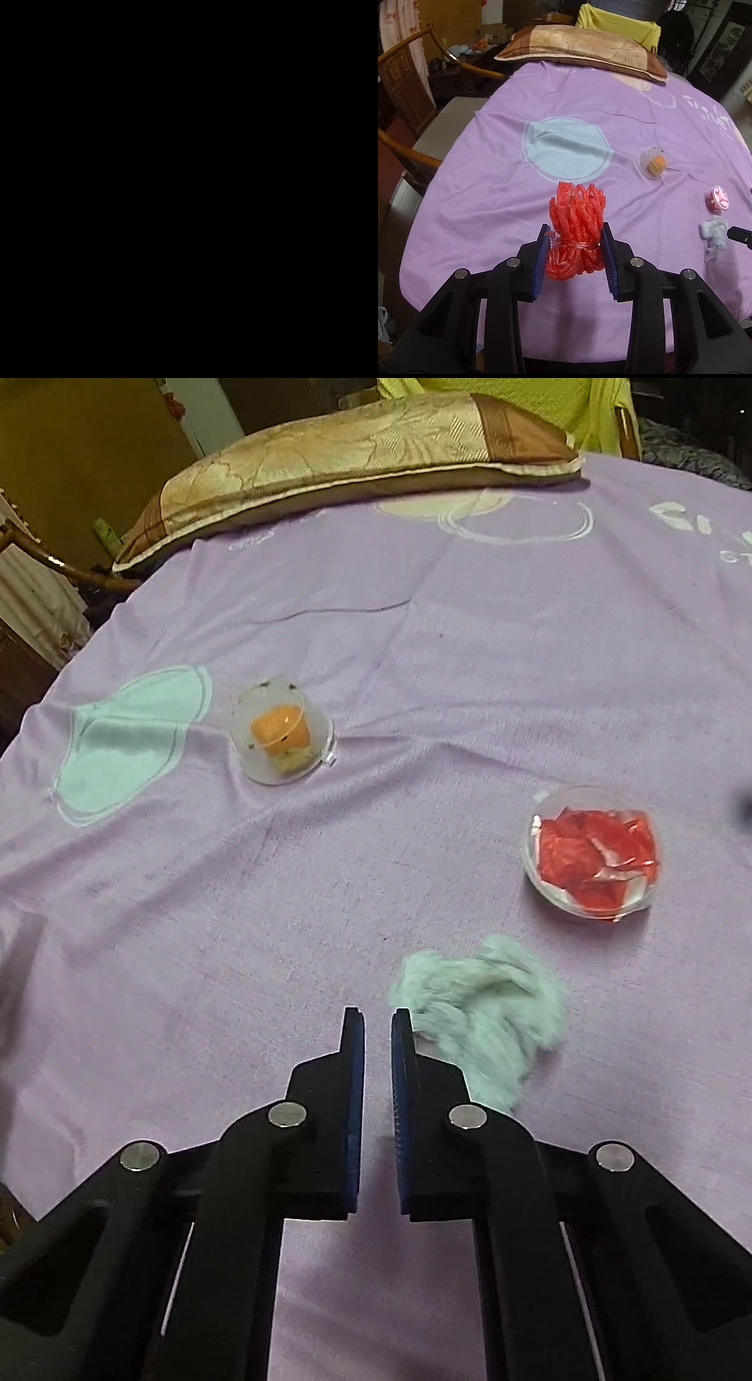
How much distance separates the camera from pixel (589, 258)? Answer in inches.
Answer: about 4.4in
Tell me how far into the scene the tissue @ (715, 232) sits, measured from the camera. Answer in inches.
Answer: about 9.0in
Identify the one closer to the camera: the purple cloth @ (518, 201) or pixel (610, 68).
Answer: the purple cloth @ (518, 201)
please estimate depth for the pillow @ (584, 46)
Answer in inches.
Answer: about 16.9in
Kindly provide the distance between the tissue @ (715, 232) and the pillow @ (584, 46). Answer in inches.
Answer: about 24.0in
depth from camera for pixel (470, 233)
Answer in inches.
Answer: about 8.1in
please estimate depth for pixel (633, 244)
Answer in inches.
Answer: about 9.0in
